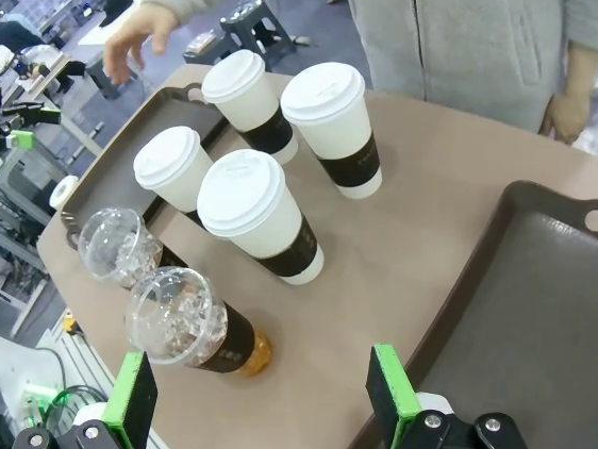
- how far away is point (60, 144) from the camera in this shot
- 3271 millimetres
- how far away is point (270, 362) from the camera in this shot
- 422 millimetres
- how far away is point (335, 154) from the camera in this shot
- 418 millimetres
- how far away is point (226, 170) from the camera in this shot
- 358 millimetres
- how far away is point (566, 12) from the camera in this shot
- 389 millimetres
